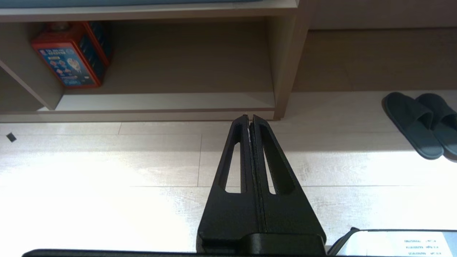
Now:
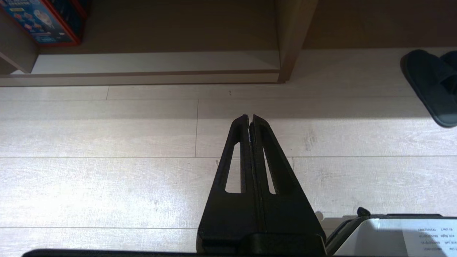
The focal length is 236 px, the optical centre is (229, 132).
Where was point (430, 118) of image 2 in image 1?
[414, 150]
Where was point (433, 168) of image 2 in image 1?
[422, 197]
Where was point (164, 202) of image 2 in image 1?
[168, 228]
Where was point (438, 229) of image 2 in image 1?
[423, 241]
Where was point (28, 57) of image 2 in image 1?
[54, 97]
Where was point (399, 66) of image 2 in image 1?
[381, 106]
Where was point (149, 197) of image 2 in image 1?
[154, 224]
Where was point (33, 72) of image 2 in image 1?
[56, 109]
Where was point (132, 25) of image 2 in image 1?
[147, 71]
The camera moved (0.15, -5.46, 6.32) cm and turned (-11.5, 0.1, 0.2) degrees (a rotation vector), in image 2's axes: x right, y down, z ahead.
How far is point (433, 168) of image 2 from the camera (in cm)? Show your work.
Same point in image 1: (422, 197)
Lens distortion: small
Without the rotation = (422, 197) rotated by (11.5, -0.1, -0.2) degrees = (415, 147)
Parallax in y = 147 - 168 = -21 px
Pixels from centre = 147 - 132 = 15 px
Depth = (focal length * move down - pixels from centre * move ahead) / parallax = (236 * (-5.46) - 15 * 6.32) / (-21) = (-1288.56 - 94.8) / (-21) = -1383.36 / (-21) = 65.9 cm
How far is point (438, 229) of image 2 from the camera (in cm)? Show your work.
Same point in image 1: (423, 241)
Lens distortion: small
Without the rotation = (423, 241) rotated by (11.5, -0.1, -0.2) degrees = (410, 187)
Parallax in y = 187 - 229 = -42 px
Pixels from centre = 187 - 132 = 55 px
Depth = (focal length * move down - pixels from centre * move ahead) / parallax = (236 * (-5.46) - 55 * 6.32) / (-42) = (-1288.56 - 347.6) / (-42) = -1636.16 / (-42) = 39.0 cm
